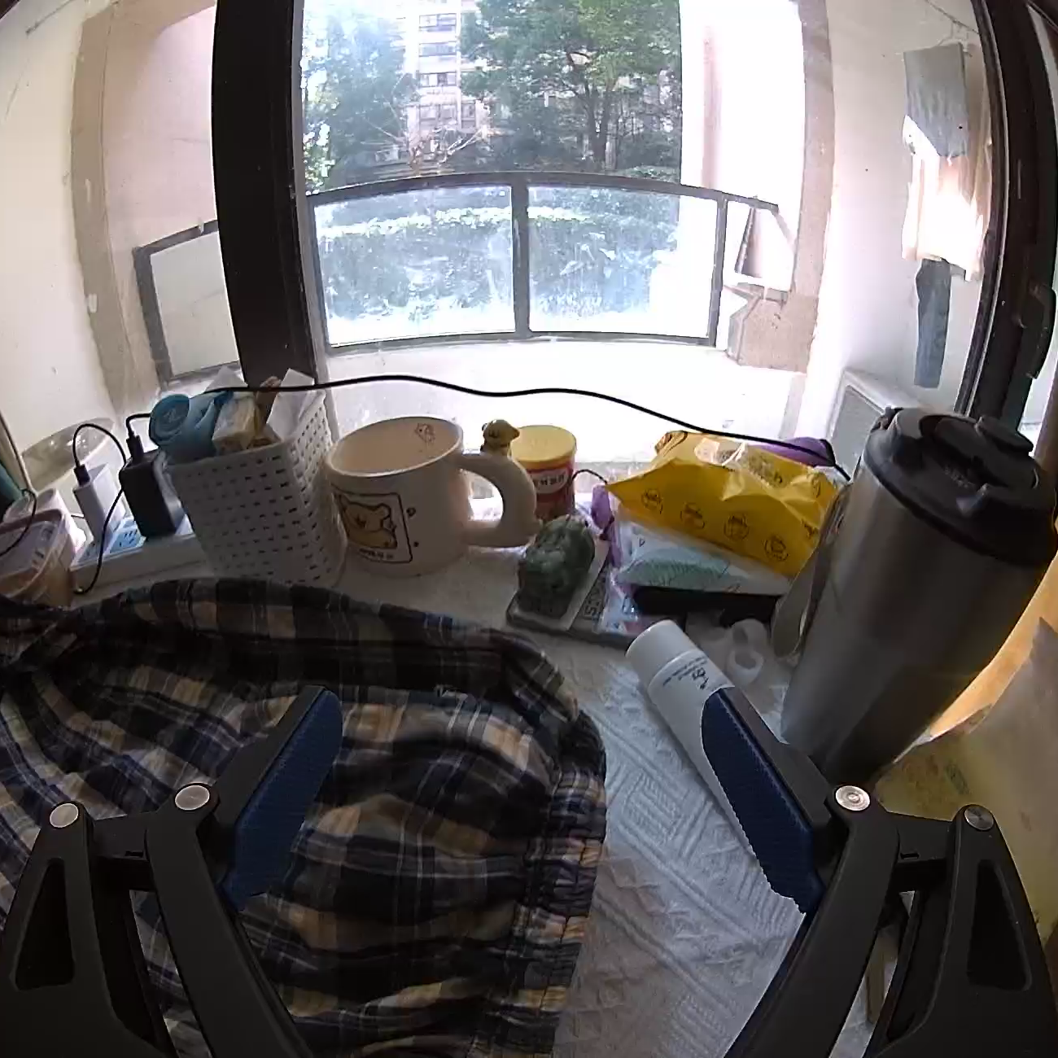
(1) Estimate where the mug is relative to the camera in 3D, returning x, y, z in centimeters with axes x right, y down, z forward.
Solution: (-7.5, -4.7, 29.6)
